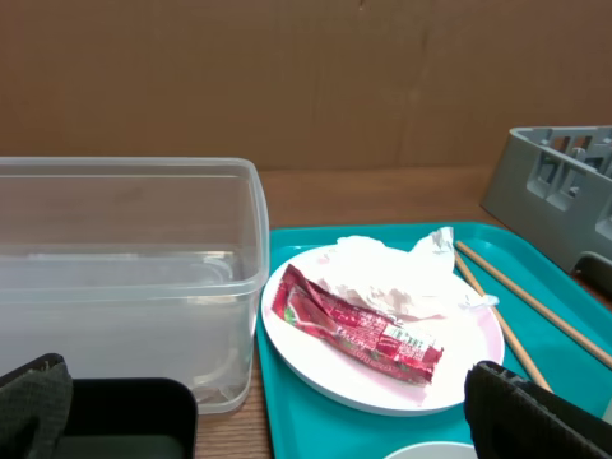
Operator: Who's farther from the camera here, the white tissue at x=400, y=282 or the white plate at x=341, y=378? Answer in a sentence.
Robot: I'd go with the white tissue.
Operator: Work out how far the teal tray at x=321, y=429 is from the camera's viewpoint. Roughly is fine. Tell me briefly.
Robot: 0.27 metres, roughly.
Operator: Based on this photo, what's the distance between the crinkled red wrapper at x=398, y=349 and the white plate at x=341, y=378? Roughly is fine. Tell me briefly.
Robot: About 0.05 metres.
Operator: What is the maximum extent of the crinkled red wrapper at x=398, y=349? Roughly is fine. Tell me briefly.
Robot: Maybe 0.13 metres.
